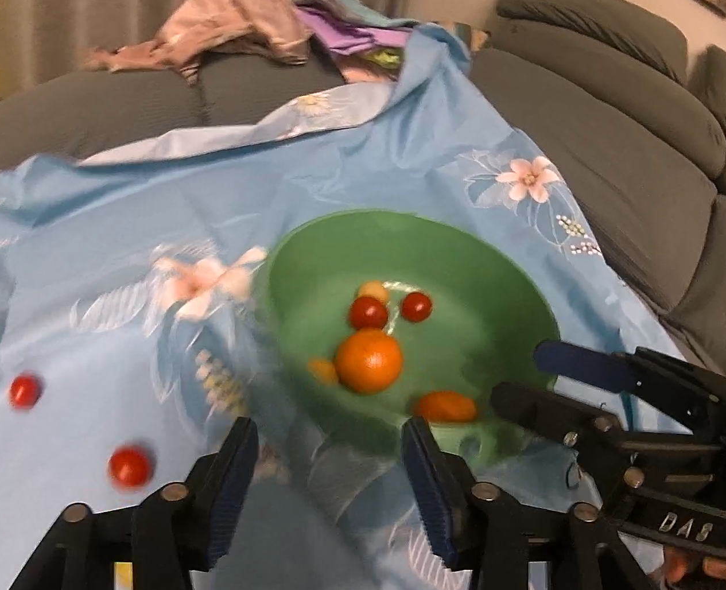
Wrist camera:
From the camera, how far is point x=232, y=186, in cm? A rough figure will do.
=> 44 cm
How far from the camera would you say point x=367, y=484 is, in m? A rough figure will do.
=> 0.19 m
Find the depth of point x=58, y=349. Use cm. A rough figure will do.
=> 20 cm
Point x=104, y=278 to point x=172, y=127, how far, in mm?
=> 297 mm
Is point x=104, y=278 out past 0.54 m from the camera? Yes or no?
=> No
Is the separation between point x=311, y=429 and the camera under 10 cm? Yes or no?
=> No
